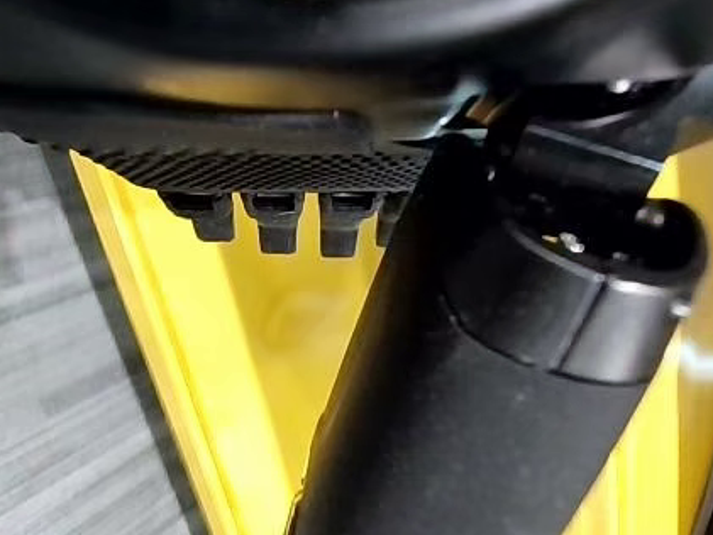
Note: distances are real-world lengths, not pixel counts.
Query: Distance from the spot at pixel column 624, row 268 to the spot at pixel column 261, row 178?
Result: 0.062 metres
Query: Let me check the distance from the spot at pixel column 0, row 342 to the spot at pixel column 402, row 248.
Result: 0.625 metres
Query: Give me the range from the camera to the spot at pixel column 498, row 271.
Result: 0.064 metres
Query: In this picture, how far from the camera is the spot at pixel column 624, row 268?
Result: 0.063 metres
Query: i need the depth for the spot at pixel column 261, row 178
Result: 0.097 metres
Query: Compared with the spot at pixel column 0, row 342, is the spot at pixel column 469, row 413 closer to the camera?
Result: Yes
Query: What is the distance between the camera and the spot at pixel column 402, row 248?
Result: 0.073 metres
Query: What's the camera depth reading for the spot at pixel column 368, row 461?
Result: 0.078 metres
